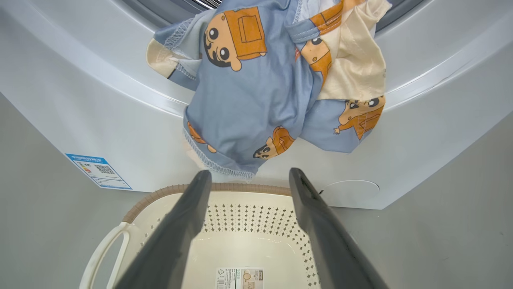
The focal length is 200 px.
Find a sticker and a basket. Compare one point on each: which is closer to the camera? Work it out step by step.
Sticker: at (234, 278), depth ≈ 32.8 cm
Basket: at (251, 240), depth ≈ 36.6 cm
Comparison: 32.8 < 36.6
Answer: sticker
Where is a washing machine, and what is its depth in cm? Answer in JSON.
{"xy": [102, 105], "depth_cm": 21.7}
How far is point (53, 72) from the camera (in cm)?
18.6
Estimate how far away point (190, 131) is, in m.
0.162
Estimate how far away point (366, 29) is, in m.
0.133
